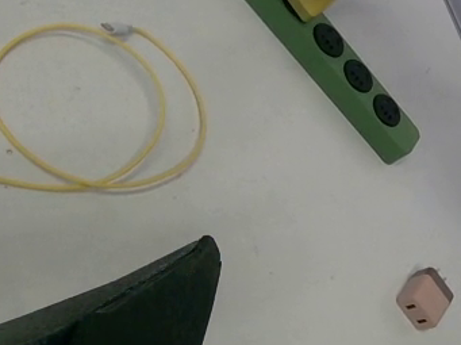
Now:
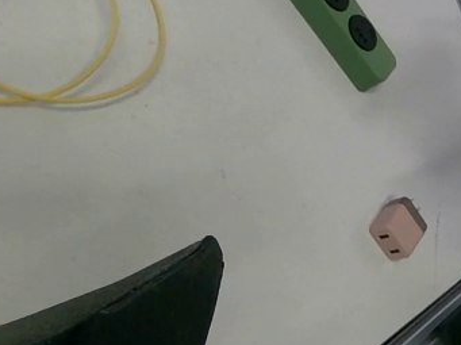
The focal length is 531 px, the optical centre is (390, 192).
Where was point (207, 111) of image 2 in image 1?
[242, 191]
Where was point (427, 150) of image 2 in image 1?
[452, 220]
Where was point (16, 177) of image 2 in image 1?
[71, 257]
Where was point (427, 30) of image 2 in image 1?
[449, 105]
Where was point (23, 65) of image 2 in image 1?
[82, 156]
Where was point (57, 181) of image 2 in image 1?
[106, 260]
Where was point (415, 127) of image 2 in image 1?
[440, 198]
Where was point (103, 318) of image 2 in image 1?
on the gripper
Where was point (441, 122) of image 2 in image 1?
out of view
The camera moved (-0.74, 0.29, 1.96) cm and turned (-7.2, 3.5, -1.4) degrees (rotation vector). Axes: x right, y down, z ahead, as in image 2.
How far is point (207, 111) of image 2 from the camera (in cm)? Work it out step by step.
Match in image 1: (242, 191)
Lens distortion: small
Without the rotation = (242, 191) rotated by (7.2, -3.5, 1.4) degrees = (206, 119)
Disparity in y = 119 - 111 = 8 px, too small to triangulate
Estimated depth ≈ 38.9 cm
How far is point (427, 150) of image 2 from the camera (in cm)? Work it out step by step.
Match in image 1: (452, 220)
Lens distortion: small
Without the rotation = (452, 220) rotated by (7.2, -3.5, 1.4) degrees = (419, 154)
Disparity in x = 419 - 427 = -8 px, too small to triangulate
Estimated depth ≈ 59.2 cm
